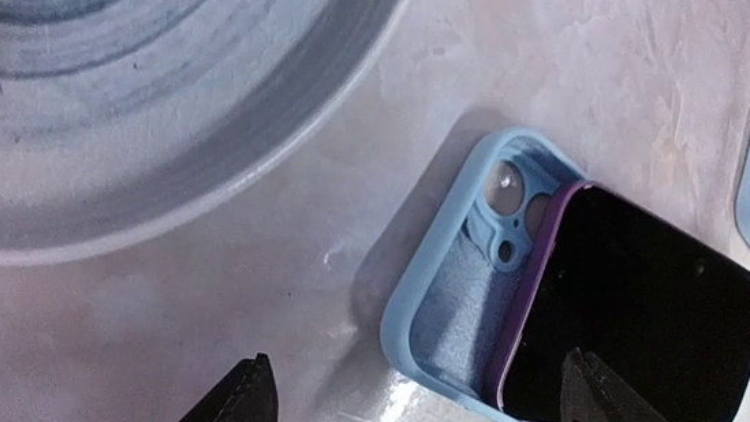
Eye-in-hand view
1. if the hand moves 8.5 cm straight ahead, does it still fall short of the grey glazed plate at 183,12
no
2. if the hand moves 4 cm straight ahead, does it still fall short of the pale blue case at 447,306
no
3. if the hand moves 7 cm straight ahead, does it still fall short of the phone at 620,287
no
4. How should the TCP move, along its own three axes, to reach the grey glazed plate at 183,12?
The gripper should go 5.2 cm left, 7.1 cm up and 3.8 cm forward.
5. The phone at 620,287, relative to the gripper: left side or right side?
right
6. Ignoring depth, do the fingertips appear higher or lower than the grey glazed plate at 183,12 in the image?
In the image, the fingertips appear lower than the grey glazed plate at 183,12.
